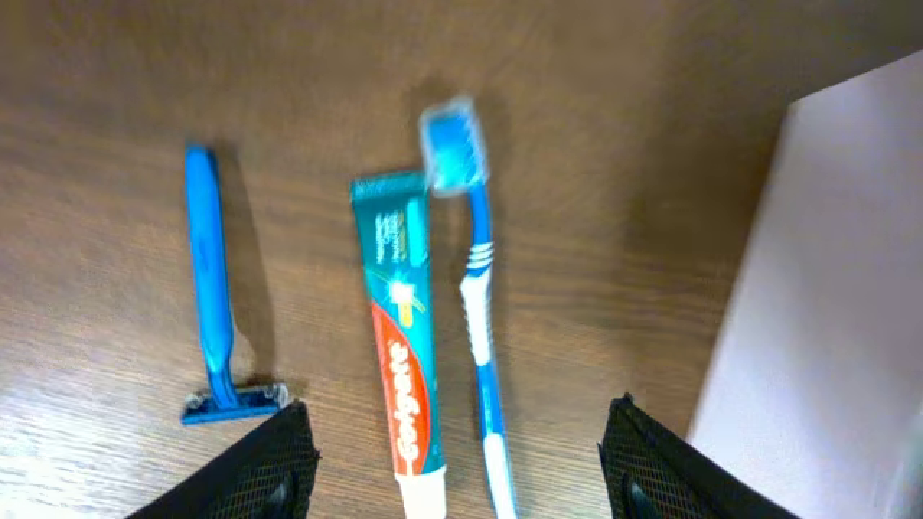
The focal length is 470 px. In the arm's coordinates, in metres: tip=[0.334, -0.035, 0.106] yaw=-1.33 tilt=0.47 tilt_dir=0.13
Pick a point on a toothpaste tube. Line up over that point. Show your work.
Toothpaste tube: at (401, 366)
Where the gripper would land: (445, 338)
Offset right in the picture ≈ -0.018 m
Offset up in the picture ≈ -0.009 m
Picture right, in the arm's axes = (cos(yaw), sin(yaw)) = (cos(-1.33), sin(-1.33)) = (0.238, -0.971)
Picture up, in the arm's axes = (-sin(yaw), cos(yaw)) = (0.971, 0.238)
Move = offset right × picture right + offset up × picture up = -0.018 × (0.238, -0.971) + (-0.009) × (0.971, 0.238) = (-0.013, 0.015) m
Target = tip + move = (0.334, -0.035) + (-0.013, 0.015) = (0.321, -0.020) m
Distance to move = √((-0.013)² + 0.015²) = 0.01985 m
Lined up already (within 0.02 m)? 0.01985 < 0.02, so yes
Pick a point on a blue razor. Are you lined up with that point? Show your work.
Blue razor: at (209, 294)
Where the gripper would land: (445, 338)
Offset right in the picture ≈ -0.095 m
Offset up in the picture ≈ 0.019 m
Picture right, in the arm's axes = (cos(yaw), sin(yaw)) = (cos(-1.33), sin(-1.33)) = (0.238, -0.971)
Picture up, in the arm's axes = (-sin(yaw), cos(yaw)) = (0.971, 0.238)
Move = offset right × picture right + offset up × picture up = -0.095 × (0.238, -0.971) + 0.019 × (0.971, 0.238) = (-0.004, 0.097) m
Target = tip + move = (0.334, -0.035) + (-0.004, 0.097) = (0.330, 0.062) m
Distance to move = √((-0.004)² + 0.097²) = 0.097 m
Lined up (within 0.02 m)? 0.097 ≥ 0.02, so no
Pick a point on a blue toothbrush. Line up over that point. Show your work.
Blue toothbrush: at (476, 289)
Where the gripper would land: (445, 338)
Offset right in the picture ≈ 0.013 m
Offset up in the picture ≈ 0.023 m
Picture right, in the arm's axes = (cos(yaw), sin(yaw)) = (cos(-1.33), sin(-1.33)) = (0.238, -0.971)
Picture up, in the arm's axes = (-sin(yaw), cos(yaw)) = (0.971, 0.238)
Move = offset right × picture right + offset up × picture up = 0.013 × (0.238, -0.971) + 0.023 × (0.971, 0.238) = (0.025, -0.007) m
Target = tip + move = (0.334, -0.035) + (0.025, -0.007) = (0.359, -0.042) m
Distance to move = √(0.025² + (-0.007)²) = 0.026 m
Lined up already (within 0.02 m)? 0.026 ≥ 0.02, so no
